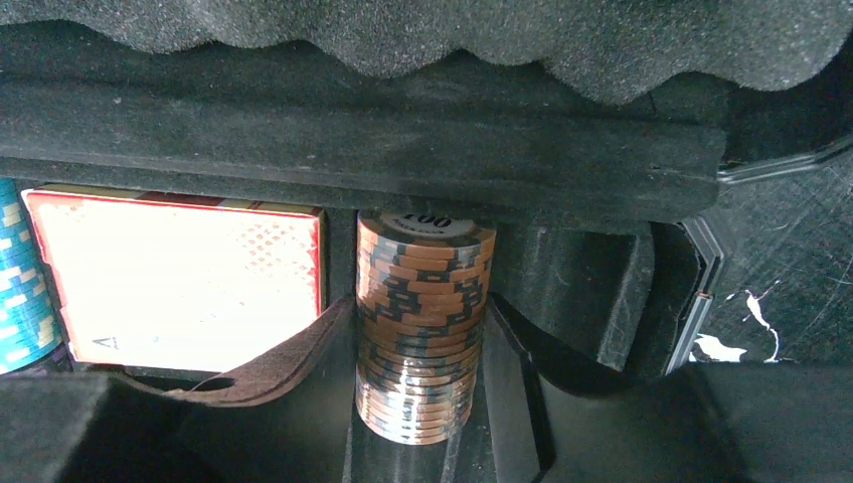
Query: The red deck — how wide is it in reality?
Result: I'd estimate 8.8 cm.
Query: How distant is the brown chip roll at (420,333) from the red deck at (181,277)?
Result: Straight line: 8.3 cm.
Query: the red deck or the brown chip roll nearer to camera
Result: The brown chip roll, I think.
